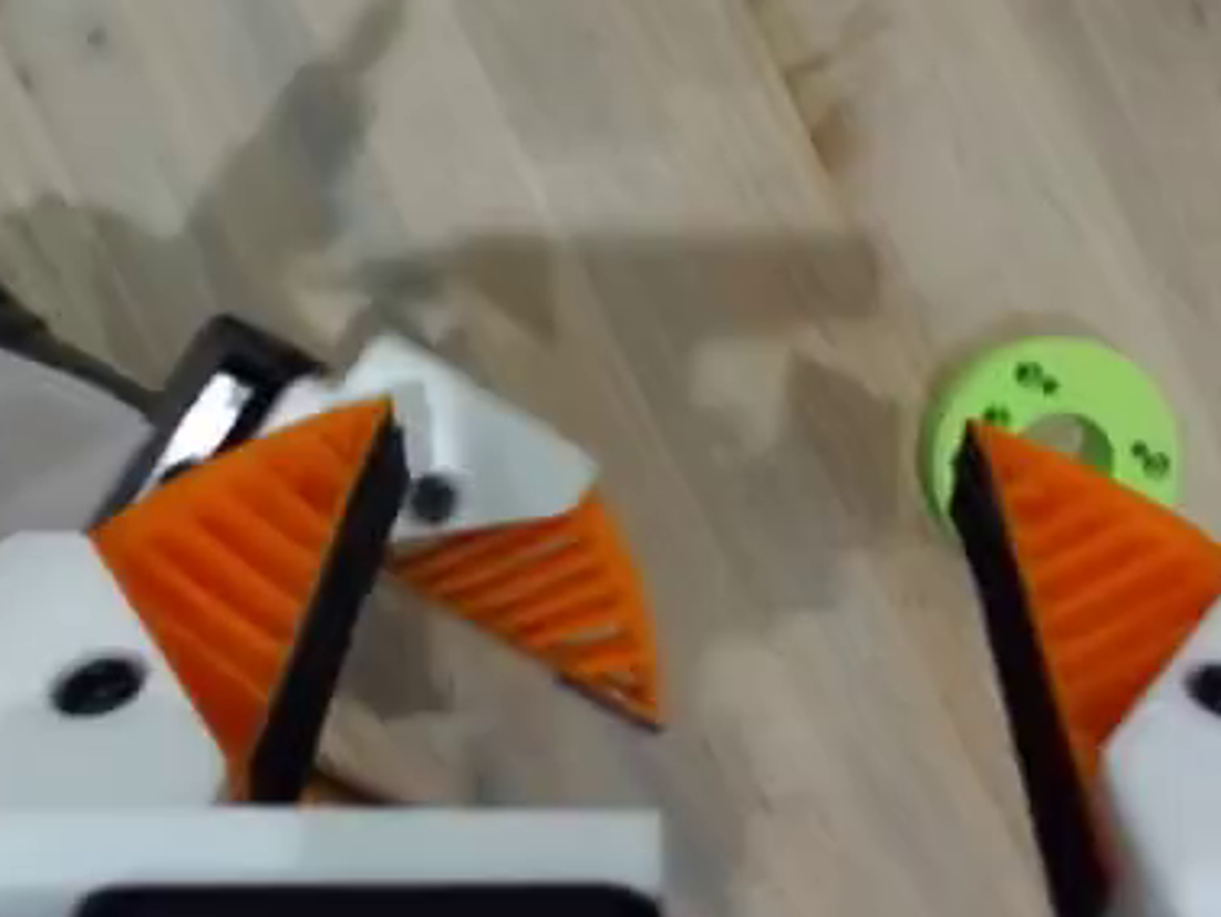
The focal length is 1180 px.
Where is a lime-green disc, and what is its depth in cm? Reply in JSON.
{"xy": [1051, 389], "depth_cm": 40.9}
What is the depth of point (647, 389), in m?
0.415
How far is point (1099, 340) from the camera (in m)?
0.423
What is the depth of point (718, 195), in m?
0.412
